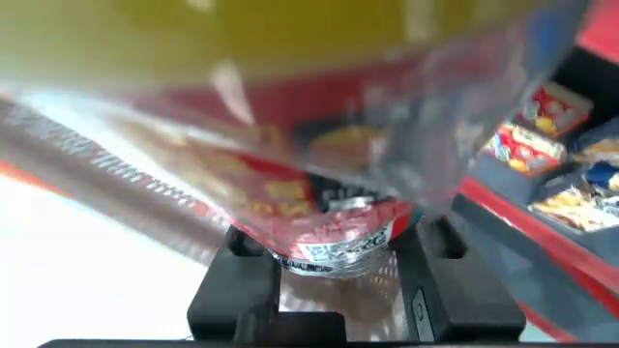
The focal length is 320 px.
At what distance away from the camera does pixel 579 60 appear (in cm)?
58.1

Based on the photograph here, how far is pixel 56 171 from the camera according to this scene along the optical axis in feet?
1.065

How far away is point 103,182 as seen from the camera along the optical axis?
33.8 cm

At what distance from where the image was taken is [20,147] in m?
0.331

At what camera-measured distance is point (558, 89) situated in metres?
0.631

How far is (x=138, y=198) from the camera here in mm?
337

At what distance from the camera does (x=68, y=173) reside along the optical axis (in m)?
0.328

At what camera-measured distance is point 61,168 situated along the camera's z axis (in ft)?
1.081
